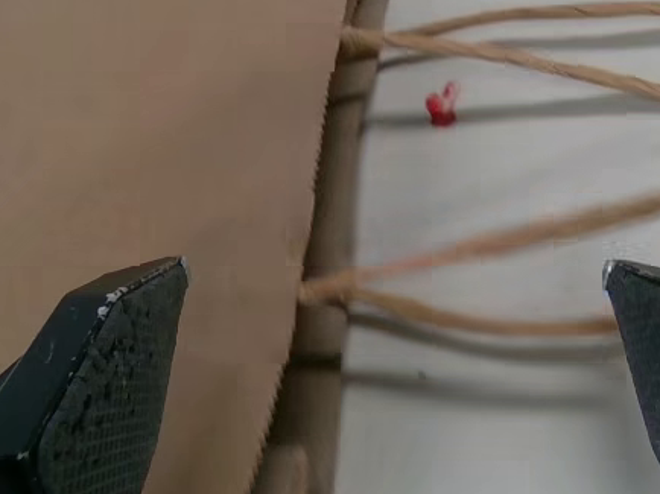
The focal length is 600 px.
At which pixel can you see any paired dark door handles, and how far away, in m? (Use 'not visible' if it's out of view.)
not visible
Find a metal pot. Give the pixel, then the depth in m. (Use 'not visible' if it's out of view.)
not visible
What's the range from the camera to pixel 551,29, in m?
0.140 m
